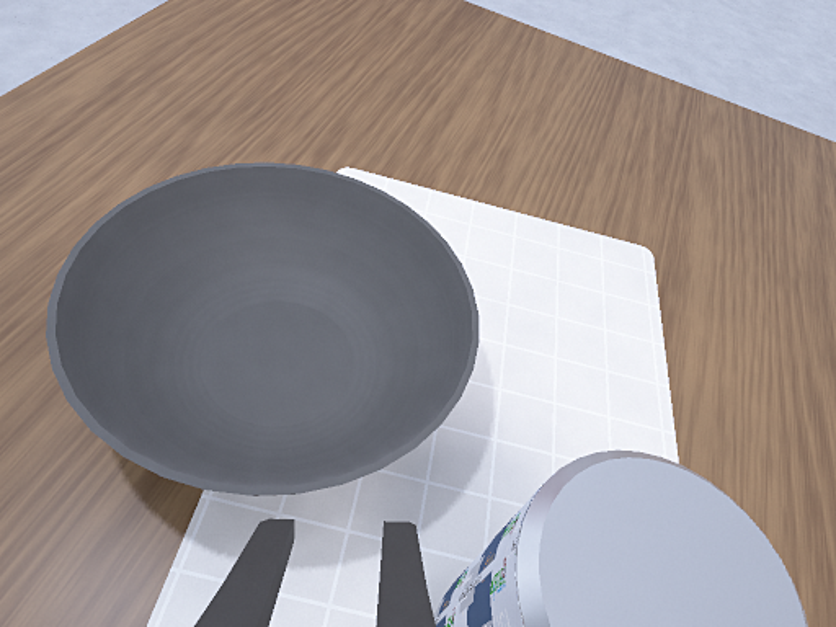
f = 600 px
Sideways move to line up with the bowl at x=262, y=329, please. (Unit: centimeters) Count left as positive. 5.9
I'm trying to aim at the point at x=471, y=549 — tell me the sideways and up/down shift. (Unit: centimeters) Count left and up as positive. [-3.8, -9.2]
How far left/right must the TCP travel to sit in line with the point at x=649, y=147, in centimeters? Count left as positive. -20.1
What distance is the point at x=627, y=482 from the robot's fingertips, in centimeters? 8.6
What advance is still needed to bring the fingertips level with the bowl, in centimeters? 19.0
